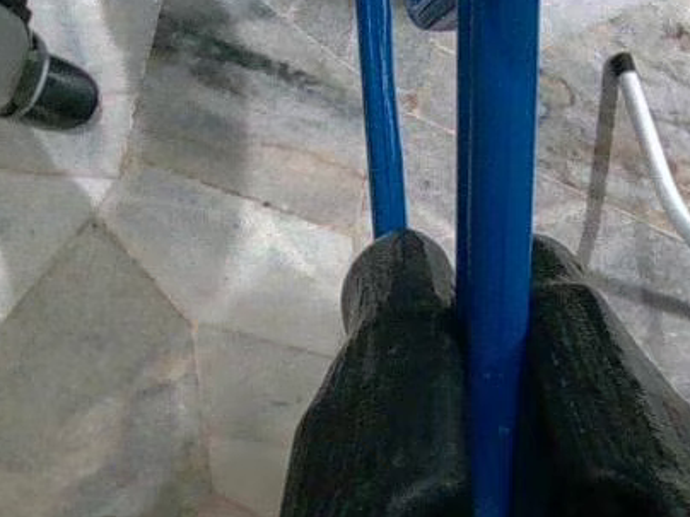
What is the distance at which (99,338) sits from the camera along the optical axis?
2.626ft

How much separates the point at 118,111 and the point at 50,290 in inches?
8.13

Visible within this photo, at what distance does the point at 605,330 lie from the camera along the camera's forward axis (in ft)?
0.223

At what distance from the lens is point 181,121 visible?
77.1cm

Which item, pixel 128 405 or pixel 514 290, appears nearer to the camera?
pixel 514 290

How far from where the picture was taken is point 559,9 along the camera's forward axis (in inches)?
32.79

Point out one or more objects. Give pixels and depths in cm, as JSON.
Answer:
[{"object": "blue bar", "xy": [499, 96], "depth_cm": 6.4}]

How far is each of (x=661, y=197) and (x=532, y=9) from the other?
0.803 meters

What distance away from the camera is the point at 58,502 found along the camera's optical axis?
82.8 centimetres

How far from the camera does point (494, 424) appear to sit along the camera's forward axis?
6.9 cm

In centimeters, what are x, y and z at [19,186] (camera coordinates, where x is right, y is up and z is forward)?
(-33.4, 7.5, 75.2)

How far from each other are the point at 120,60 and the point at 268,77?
0.153m

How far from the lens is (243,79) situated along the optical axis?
77.4cm

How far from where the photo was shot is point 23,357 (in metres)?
0.788

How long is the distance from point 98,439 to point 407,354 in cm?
82.8

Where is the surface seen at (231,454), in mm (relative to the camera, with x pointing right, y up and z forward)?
(-134, -234, 850)

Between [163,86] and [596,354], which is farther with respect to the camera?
[163,86]
